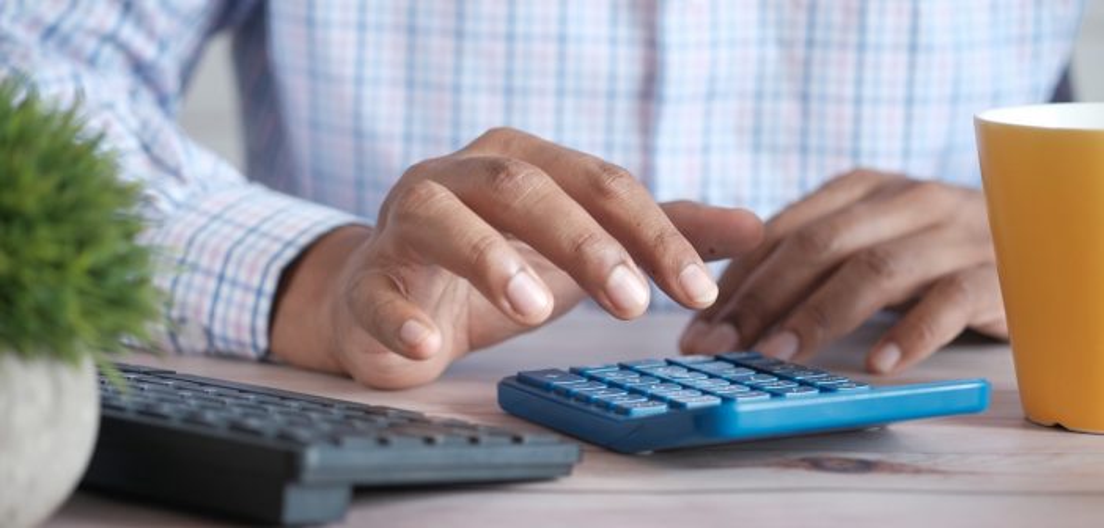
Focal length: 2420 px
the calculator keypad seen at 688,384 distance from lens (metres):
0.721
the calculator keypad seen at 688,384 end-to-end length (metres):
0.103
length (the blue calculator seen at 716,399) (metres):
0.141
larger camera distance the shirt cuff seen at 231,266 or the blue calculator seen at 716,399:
shirt cuff
